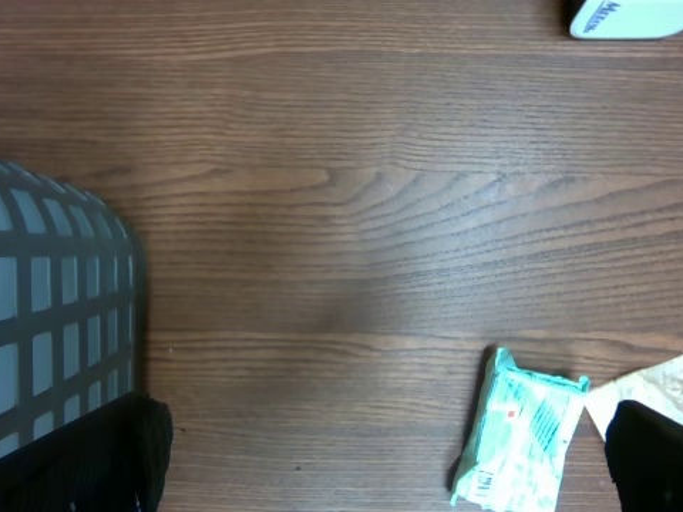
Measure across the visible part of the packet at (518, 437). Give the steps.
Real size ≈ 6.7 cm
Edge pixels: (473, 425), (565, 450)
Size in the image = √((565 − 473)² + (450 − 425)²) = 95 px
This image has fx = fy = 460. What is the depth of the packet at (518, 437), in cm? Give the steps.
Depth = focal length × real size ÷ size in the image = 460 × 6.7 ÷ 95 = 32.4 cm
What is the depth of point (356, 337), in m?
0.349
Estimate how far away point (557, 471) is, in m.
0.333
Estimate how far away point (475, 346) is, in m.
0.353
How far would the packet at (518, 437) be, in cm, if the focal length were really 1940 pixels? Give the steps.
Depth = focal length × real size ÷ size in the image = 1940 × 6.7 ÷ 95 = 136.8 cm
